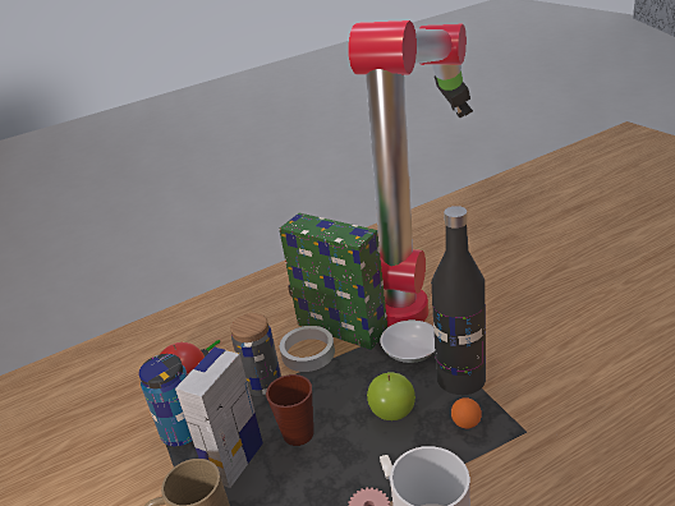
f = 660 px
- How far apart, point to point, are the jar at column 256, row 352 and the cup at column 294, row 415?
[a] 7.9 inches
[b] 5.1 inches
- [b]
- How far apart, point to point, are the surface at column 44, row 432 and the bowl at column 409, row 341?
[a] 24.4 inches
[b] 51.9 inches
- [a]
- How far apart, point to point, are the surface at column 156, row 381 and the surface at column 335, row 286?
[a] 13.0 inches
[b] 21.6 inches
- [a]
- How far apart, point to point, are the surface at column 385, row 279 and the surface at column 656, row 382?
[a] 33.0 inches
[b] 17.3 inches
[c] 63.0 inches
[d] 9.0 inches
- [b]
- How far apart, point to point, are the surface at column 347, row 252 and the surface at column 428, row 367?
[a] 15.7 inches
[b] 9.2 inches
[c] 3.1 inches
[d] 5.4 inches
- [b]
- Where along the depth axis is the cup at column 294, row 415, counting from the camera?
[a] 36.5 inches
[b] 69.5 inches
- [a]
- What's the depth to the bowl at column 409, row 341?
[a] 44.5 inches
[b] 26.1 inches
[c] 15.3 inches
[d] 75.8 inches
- [a]
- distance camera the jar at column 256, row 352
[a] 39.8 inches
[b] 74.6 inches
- [a]
